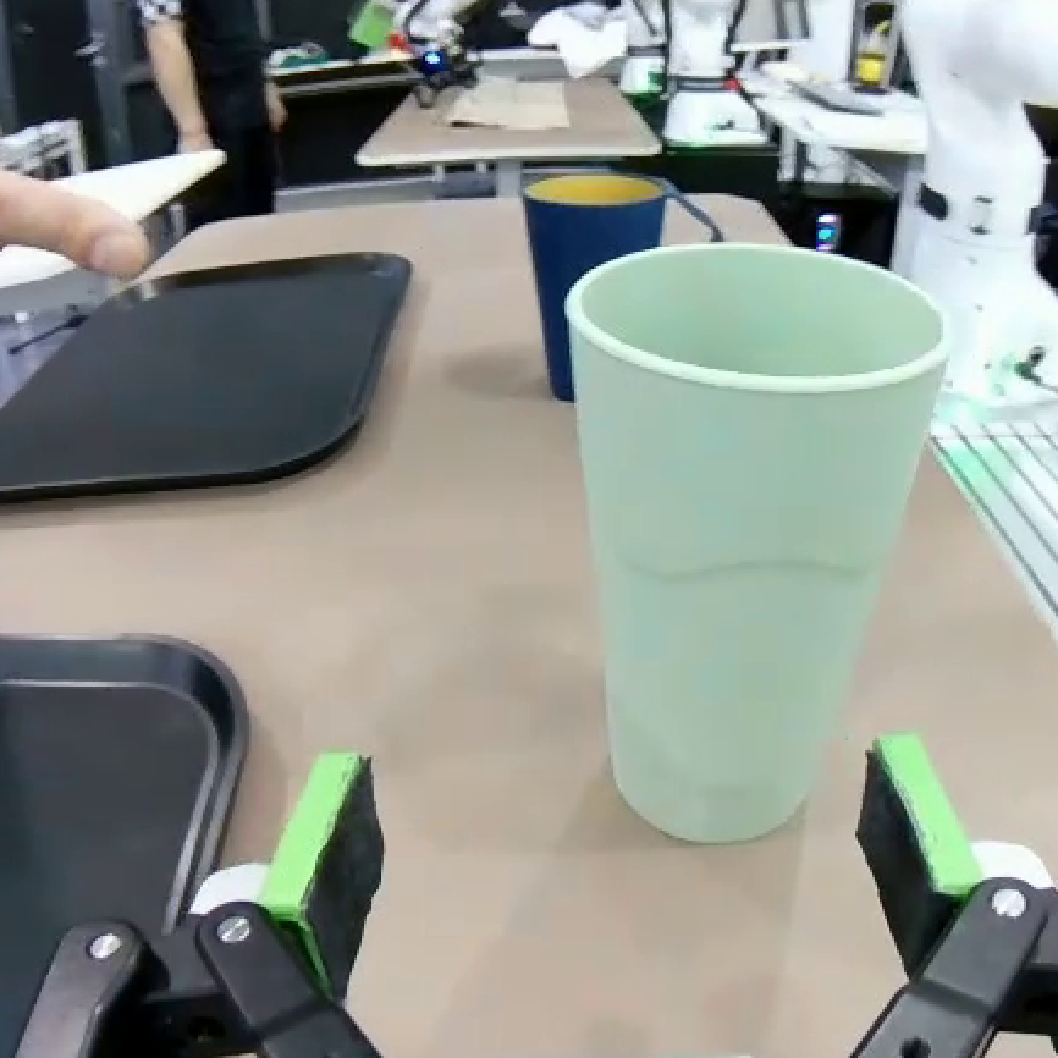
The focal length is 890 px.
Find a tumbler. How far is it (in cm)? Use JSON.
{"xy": [748, 543], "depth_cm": 18.2}
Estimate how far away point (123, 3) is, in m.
3.38
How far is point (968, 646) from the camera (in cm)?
32.7
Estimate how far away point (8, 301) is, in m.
0.83
